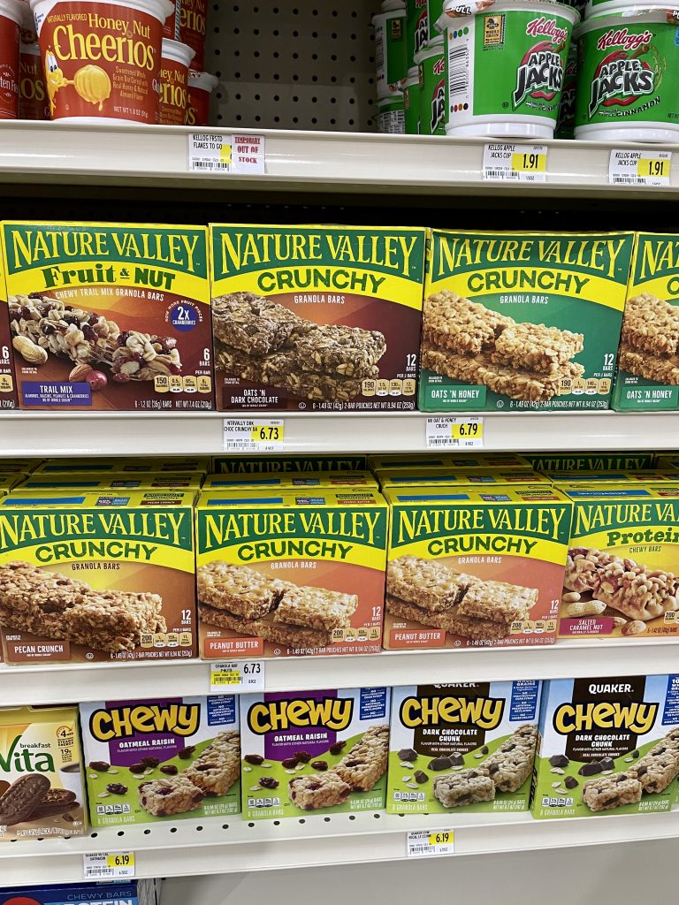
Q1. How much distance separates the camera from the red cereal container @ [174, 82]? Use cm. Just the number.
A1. 76.0

